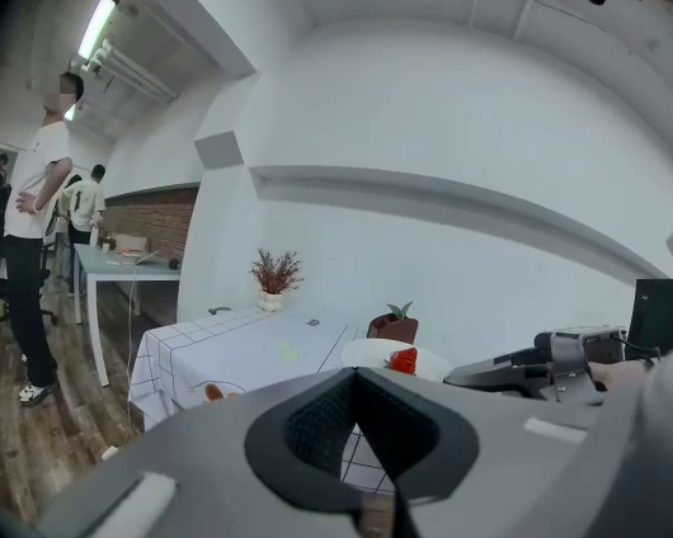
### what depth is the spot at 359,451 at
225 mm.

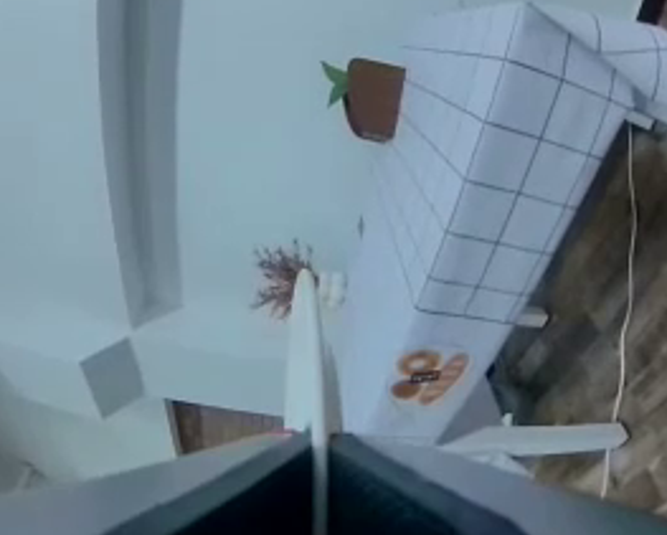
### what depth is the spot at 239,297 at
1406 mm.

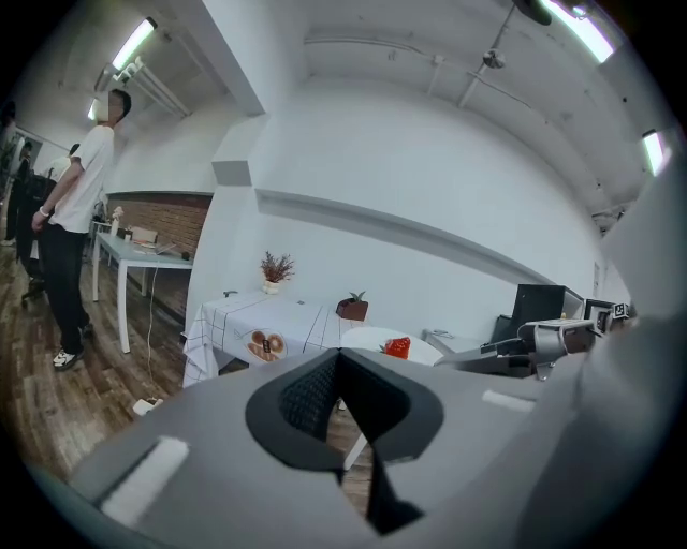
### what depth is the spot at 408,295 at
1158 mm.

